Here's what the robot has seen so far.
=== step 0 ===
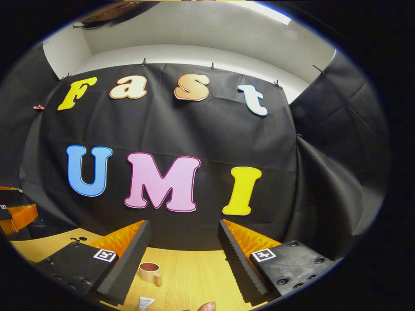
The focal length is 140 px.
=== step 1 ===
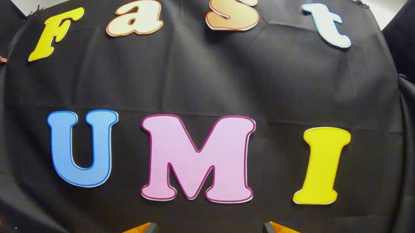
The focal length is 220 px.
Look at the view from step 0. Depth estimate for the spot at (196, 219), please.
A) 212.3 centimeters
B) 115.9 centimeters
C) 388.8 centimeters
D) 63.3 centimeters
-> D
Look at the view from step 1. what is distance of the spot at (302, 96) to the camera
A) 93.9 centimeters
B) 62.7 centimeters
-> B
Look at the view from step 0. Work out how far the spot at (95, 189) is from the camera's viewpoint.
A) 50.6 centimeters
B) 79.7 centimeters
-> A
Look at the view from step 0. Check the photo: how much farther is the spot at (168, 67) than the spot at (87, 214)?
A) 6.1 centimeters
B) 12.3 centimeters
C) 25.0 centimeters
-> C
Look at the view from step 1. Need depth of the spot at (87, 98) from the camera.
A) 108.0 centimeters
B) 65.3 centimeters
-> B
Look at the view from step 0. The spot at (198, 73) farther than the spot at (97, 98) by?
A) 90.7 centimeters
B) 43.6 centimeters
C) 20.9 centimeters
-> C
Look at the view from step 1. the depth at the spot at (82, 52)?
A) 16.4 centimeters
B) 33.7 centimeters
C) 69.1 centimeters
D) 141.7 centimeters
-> C
